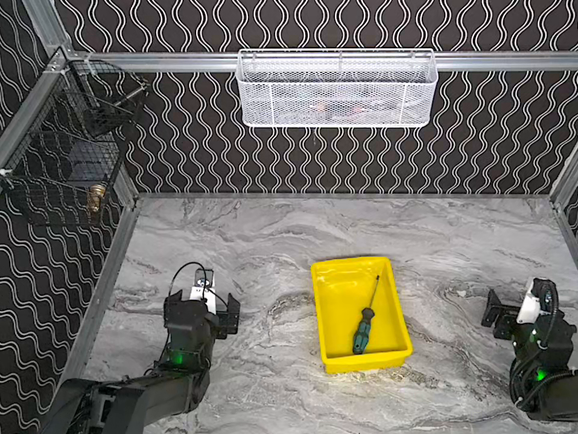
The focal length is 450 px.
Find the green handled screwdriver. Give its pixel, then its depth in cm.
(361, 339), 92.7 cm
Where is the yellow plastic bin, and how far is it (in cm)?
(343, 290), 104.1 cm
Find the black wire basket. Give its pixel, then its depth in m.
(69, 155), 0.930 m
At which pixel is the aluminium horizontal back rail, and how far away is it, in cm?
(75, 61), 92.7 cm
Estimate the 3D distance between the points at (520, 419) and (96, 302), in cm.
96.5
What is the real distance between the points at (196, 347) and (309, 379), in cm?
28.6
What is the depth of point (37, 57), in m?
0.886
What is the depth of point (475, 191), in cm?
126.3
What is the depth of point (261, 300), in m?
1.028
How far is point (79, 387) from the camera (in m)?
0.487
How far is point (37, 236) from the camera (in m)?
0.869
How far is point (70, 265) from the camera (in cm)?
98.6
